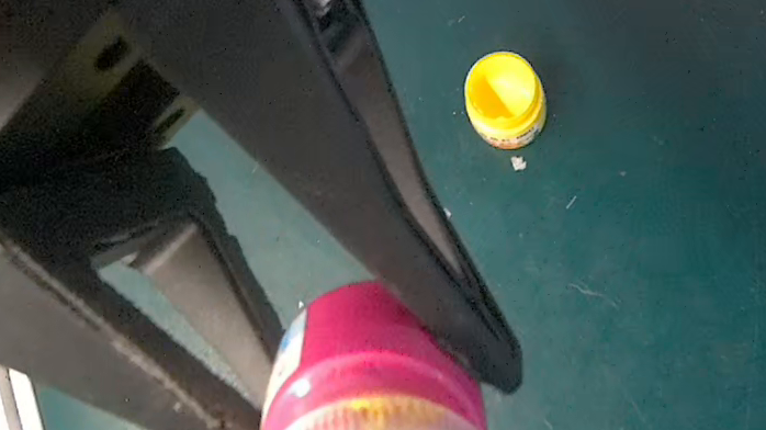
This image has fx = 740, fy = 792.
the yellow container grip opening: 1.3 inches
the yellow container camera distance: 12.4 inches
